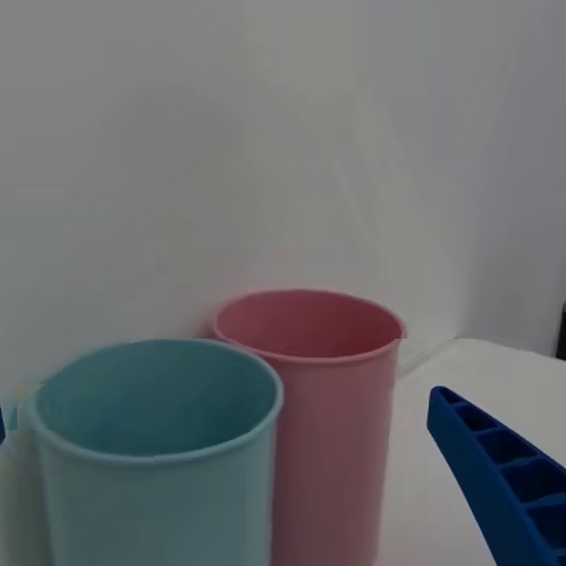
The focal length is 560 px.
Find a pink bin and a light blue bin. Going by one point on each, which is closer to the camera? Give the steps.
Pink bin: at (336, 369), depth ≈ 41.5 cm
Light blue bin: at (157, 490), depth ≈ 30.1 cm
Depths: 30.1 < 41.5
Answer: light blue bin
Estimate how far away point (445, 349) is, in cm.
94.4
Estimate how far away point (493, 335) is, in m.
1.089
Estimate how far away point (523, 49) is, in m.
0.926
